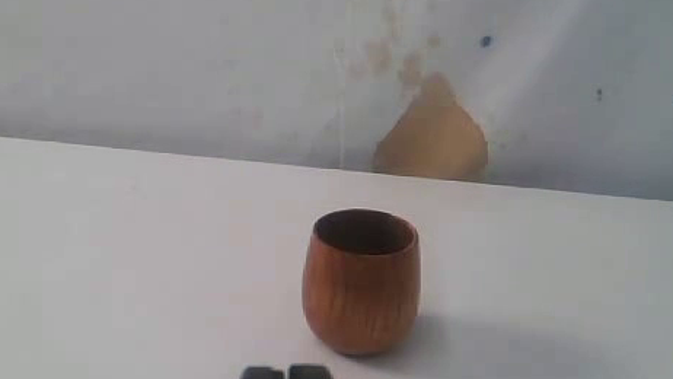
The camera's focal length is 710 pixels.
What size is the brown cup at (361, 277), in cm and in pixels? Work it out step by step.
True span ~ 9.8 cm
Opposite edges: (361, 209), (361, 354)
Apparent span = 354 - 209 = 145 px
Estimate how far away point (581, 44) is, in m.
0.684
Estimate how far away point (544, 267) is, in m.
0.582
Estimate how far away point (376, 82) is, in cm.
73.2
